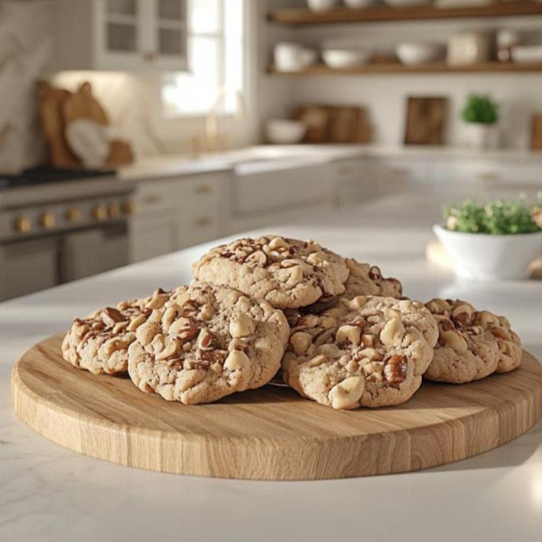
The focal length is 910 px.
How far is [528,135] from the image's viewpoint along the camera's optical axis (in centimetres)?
601

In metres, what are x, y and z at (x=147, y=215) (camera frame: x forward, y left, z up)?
(4.19, 0.56, 0.26)

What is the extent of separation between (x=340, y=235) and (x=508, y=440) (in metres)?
1.40

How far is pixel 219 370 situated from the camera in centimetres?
92

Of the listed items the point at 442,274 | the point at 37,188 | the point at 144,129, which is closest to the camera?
the point at 442,274

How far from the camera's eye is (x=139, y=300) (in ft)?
3.68

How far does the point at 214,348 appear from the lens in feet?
3.06

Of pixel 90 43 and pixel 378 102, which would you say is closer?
pixel 90 43

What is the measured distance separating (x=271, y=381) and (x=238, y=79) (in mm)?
5321

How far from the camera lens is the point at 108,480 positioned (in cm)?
83

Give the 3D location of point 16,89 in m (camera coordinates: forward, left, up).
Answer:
(4.36, 1.22, 0.87)

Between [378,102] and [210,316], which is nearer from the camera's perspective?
[210,316]

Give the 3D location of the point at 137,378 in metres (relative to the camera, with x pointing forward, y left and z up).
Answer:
(0.94, 0.14, -0.11)

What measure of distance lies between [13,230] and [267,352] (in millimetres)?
2616

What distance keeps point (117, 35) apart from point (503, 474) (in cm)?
396

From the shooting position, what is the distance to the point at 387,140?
6.47 meters

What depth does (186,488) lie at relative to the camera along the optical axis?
820 millimetres

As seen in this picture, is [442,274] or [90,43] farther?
[90,43]

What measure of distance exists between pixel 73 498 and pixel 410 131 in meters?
5.77

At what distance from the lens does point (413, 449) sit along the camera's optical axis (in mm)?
857

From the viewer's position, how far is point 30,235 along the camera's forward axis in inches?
136

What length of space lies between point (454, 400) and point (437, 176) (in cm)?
483

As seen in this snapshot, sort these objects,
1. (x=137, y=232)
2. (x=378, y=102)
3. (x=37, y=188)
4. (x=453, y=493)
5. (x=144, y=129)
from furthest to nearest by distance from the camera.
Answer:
(x=378, y=102), (x=144, y=129), (x=137, y=232), (x=37, y=188), (x=453, y=493)
